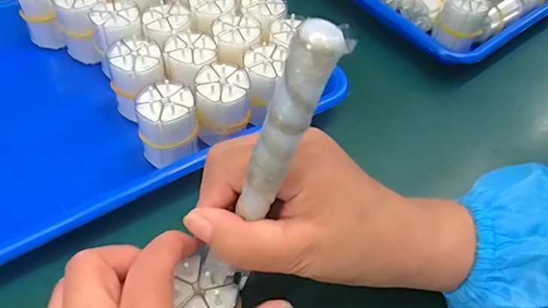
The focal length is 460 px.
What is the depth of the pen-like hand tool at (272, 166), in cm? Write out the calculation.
Edges: (335, 24), (205, 275)
Physical size across the line of sight ≈ 12.0 cm
Size in pixels = √((335 − 205)² + (275 − 24)²) = 283 px
Distance = focal length × physical size ÷ size in pixels = 460 × 12.0 ÷ 283 = 19.5 cm
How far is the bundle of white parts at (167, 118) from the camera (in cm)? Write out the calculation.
Edges: (164, 79), (164, 167)
Physical size across the line of sight ≈ 6.2 cm
Size in pixels = 167 − 79 = 88 px
Distance = focal length × physical size ÷ size in pixels = 460 × 6.2 ÷ 88 = 32.4 cm
